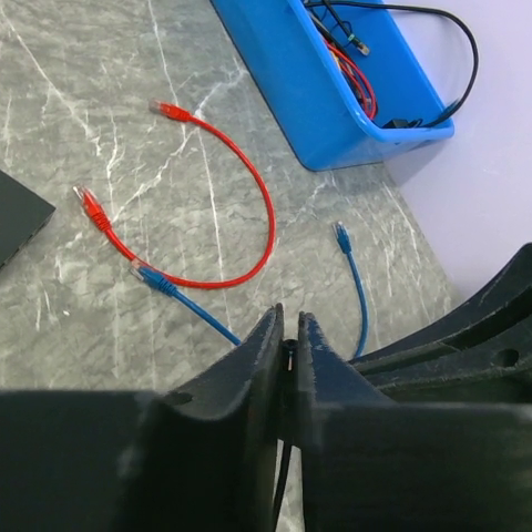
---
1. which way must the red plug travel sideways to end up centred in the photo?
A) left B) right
B
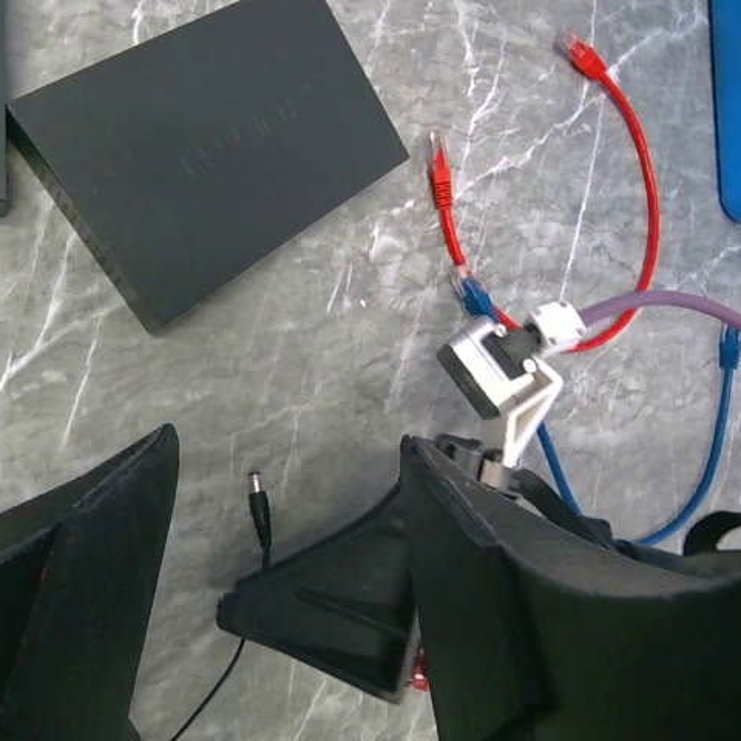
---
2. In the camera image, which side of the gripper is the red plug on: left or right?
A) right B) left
A
